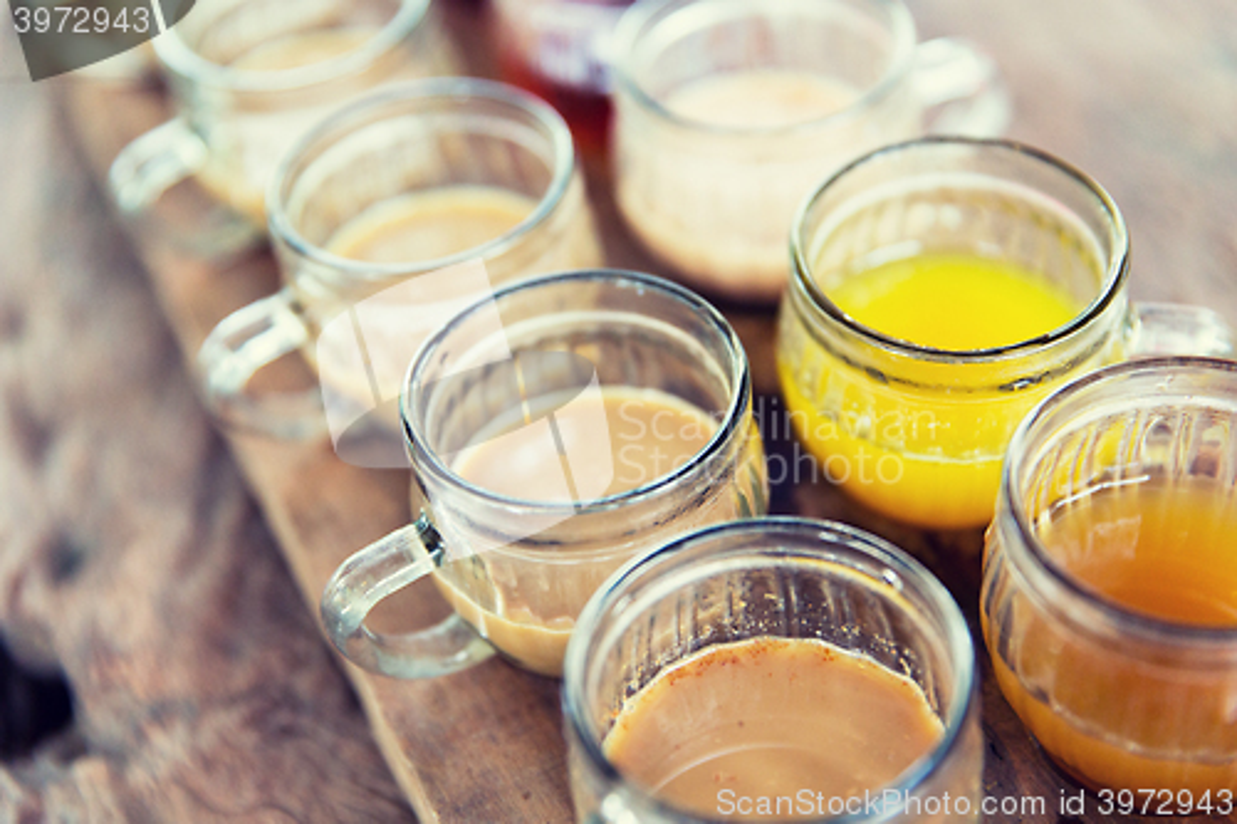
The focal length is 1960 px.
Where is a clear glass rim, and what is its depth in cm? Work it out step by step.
Location: (805, 533)
Opposite edges: (567, 652), (973, 642)
Apparent size = sqrt((973 - 567)^2 + (652 - 642)^2) = 406 px
Physical size ≈ 6.7 cm
Distance = focal length * physical size / apparent size = 1960 * 6.7 / 406 = 32.3 cm
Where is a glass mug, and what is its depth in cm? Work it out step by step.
Location: (545, 538)
Opposite edges: (367, 666), (698, 300)
Apparent size = sqrt((698 - 367)^2 + (666 - 300)^2) = 493 px
Physical size ≈ 9.4 cm
Distance = focal length * physical size / apparent size = 1960 * 9.4 / 493 = 37.4 cm
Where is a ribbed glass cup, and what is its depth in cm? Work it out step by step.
Location: (770, 607)
Opposite edges: (567, 647), (973, 652)
Apparent size = sqrt((973 - 567)^2 + (652 - 647)^2) = 406 px
Physical size ≈ 7.0 cm
Distance = focal length * physical size / apparent size = 1960 * 7.0 / 406 = 33.8 cm
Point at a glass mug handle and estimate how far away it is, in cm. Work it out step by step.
Location: (377, 587)
Opposite edges: (357, 553), (444, 674)
Apparent size = sqrt((444 - 357)^2 + (674 - 553)^2) = 149 px
Physical size ≈ 2.8 cm
Distance = focal length * physical size / apparent size = 1960 * 2.8 / 149 = 36.8 cm
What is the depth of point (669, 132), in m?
0.446
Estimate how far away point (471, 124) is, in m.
0.477
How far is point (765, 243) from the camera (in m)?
0.451
